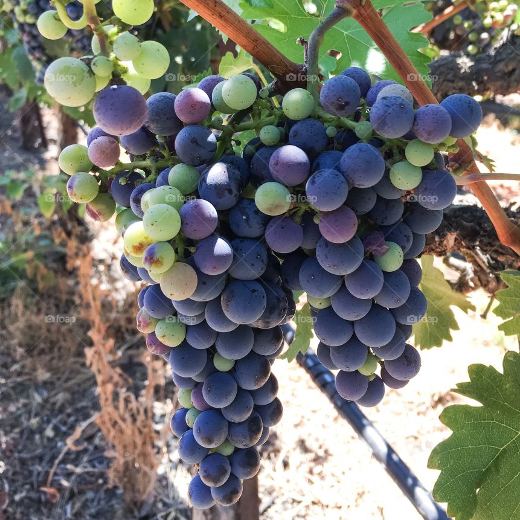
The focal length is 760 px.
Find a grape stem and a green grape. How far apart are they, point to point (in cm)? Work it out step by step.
Grape stem: pixel (317, 41), depth ≈ 22.4 cm
Green grape: pixel (69, 82), depth ≈ 18.4 cm
Gap in the image plane ≈ 6.4 cm
Depth gap = 22.4 − 18.4 = 4.0 cm
Distance = √(gap in the image plane² + depth gap²) = √(6.4² + 4.0²) = 7.5 cm
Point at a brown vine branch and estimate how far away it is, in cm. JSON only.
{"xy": [412, 83], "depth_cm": 23.9}
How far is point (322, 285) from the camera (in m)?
0.218
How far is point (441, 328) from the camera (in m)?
0.395
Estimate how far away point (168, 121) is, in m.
0.224
